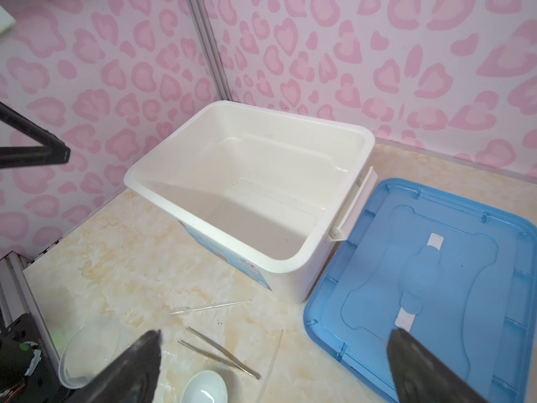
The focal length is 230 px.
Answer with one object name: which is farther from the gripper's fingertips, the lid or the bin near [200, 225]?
The lid

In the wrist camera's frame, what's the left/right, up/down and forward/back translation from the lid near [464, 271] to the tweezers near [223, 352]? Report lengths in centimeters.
35.9cm to the left, then 11.3cm down, then 0.0cm forward

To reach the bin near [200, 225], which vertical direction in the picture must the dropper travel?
Up

